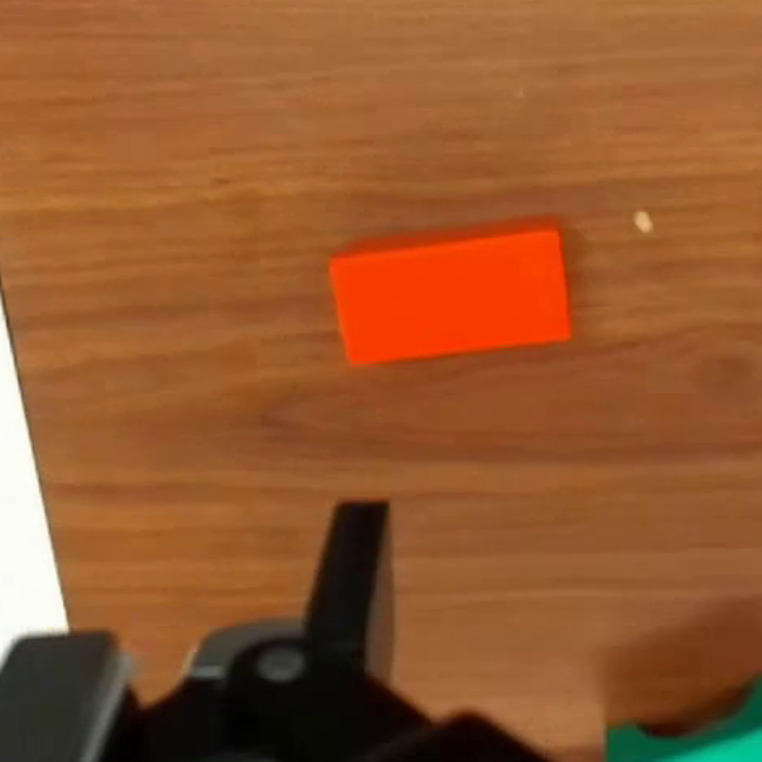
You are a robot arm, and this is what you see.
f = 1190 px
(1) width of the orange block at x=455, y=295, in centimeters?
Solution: 3.1 centimeters
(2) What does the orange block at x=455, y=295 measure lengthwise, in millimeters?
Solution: 60 millimeters
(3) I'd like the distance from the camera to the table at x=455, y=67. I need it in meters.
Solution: 0.321 meters
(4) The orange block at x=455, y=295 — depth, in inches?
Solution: 11.8 inches
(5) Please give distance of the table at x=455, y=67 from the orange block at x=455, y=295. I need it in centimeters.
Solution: 6.7 centimeters
